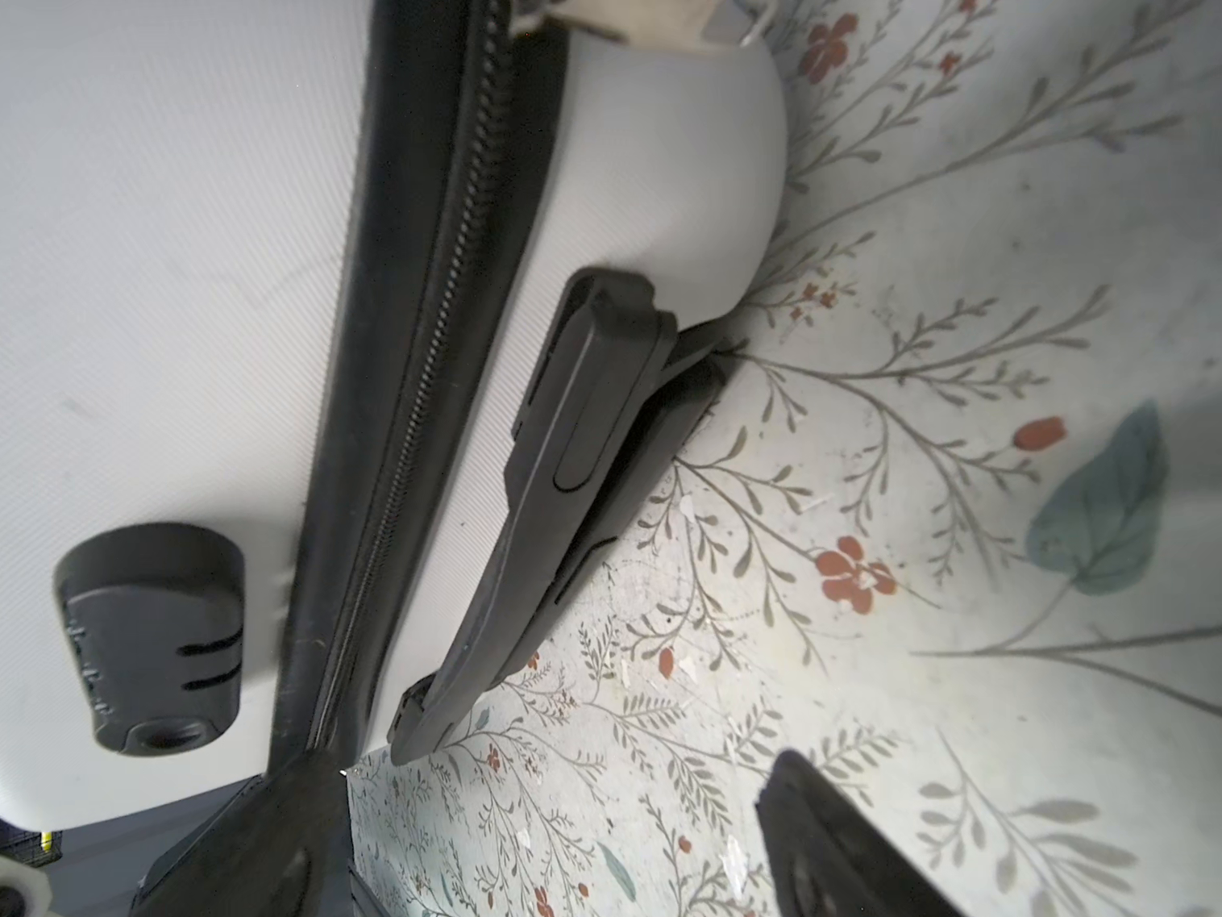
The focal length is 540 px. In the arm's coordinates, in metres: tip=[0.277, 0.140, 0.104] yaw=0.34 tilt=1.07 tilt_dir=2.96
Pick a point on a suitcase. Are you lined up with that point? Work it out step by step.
Suitcase: pixel (177, 233)
Going straight down, the gripper lands at: (839, 670)
Offset right in the image ≈ -0.010 m
Offset up in the image ≈ 0.081 m
Image right, in the arm's axes = (cos(yaw), sin(yaw)) = (cos(0.34), sin(0.34)) = (0.943, 0.333)
Image up, in the arm's axes = (-sin(yaw), cos(yaw)) = (-0.333, 0.943)
Move = offset right × image right + offset up × image up = -0.010 × (0.943, 0.333) + 0.081 × (-0.333, 0.943) = (-0.036, 0.073) m
New position = tip + move = (0.277, 0.140) + (-0.036, 0.073) = (0.241, 0.213) m
Length of the move = √((-0.036)² + 0.073²) = 0.081 m
Lined up (within 0.02 m)? 0.081 ≥ 0.02, so no
